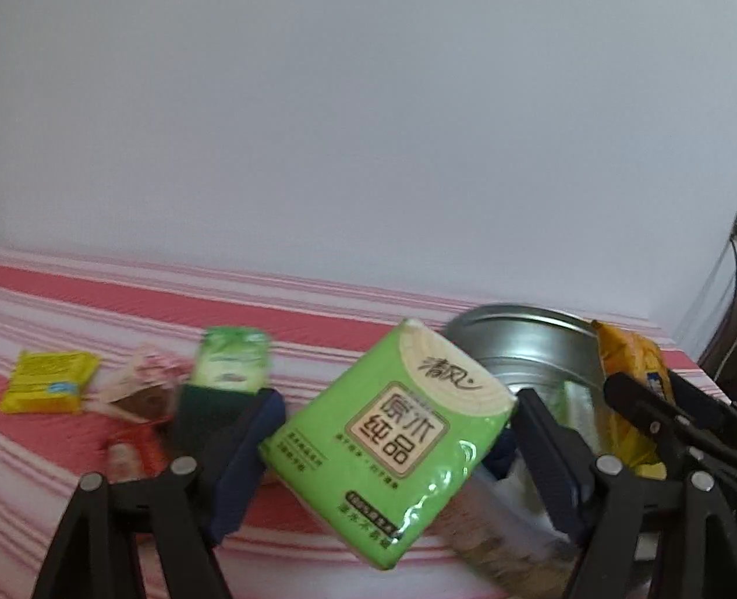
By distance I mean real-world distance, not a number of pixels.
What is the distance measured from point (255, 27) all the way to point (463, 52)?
0.693ft

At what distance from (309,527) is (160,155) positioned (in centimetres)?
39.0

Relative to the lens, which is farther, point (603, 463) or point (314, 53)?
point (314, 53)

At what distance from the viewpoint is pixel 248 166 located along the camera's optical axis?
0.35 meters

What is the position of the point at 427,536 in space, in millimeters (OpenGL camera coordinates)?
(33, -145, -180)

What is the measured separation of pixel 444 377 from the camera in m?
0.10

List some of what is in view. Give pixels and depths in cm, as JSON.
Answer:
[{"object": "green tissue pack", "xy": [389, 441], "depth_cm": 9.0}, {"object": "striped worktop", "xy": [172, 304], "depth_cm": 33.0}, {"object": "metal basin", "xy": [528, 349], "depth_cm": 33.1}]

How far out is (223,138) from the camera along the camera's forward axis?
330mm

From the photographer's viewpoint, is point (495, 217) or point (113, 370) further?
point (495, 217)

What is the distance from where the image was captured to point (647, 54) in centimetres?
27.8

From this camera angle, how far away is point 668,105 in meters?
0.31

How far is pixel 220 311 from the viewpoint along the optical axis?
339mm

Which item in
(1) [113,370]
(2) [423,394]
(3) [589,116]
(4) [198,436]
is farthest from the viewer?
(3) [589,116]

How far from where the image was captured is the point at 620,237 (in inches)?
16.88

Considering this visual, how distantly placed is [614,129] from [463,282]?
0.30 meters

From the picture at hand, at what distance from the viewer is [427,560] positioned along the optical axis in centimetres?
16.5

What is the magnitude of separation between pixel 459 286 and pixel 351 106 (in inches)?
10.29

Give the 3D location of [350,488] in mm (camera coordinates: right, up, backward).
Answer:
(-6, -48, -82)
